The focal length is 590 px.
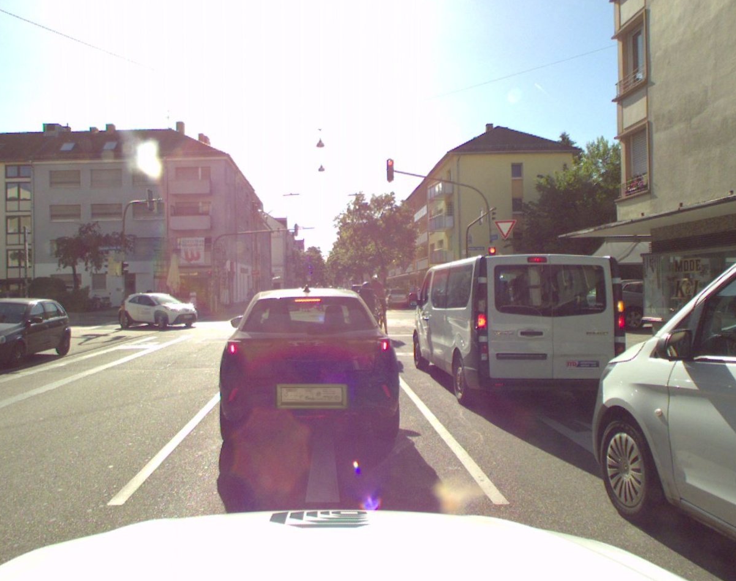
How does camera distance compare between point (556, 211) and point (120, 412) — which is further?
point (556, 211)

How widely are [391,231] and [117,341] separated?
37442 mm

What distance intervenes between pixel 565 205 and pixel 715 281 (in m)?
41.2

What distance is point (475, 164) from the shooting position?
48725 millimetres

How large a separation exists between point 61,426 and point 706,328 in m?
6.36

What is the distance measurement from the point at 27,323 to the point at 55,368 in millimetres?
1548

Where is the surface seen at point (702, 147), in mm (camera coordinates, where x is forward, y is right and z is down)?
(13549, 7083, -3051)

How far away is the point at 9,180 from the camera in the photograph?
45949 mm

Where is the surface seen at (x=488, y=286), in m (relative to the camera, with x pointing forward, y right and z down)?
(7.43, 1.42, -0.05)

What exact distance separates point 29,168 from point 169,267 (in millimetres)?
14064

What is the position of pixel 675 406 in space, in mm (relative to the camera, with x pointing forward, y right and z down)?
(3624, 1739, 655)

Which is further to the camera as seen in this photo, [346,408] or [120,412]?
[120,412]

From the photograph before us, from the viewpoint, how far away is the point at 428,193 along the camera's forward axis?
6124 cm

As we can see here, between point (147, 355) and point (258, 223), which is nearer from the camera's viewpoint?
point (147, 355)

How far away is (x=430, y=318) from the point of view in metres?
10.1

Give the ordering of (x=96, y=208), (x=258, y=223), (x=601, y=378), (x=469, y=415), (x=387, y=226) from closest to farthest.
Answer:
(x=601, y=378) < (x=469, y=415) < (x=96, y=208) < (x=387, y=226) < (x=258, y=223)

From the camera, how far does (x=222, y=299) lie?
155ft

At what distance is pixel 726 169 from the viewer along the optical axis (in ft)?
42.0

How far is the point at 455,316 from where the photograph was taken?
815 cm

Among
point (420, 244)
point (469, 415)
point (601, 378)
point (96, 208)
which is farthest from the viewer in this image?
point (420, 244)

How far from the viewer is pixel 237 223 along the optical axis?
175ft

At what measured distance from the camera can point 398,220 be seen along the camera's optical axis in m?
58.8

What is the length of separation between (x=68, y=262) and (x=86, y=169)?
41.6 feet
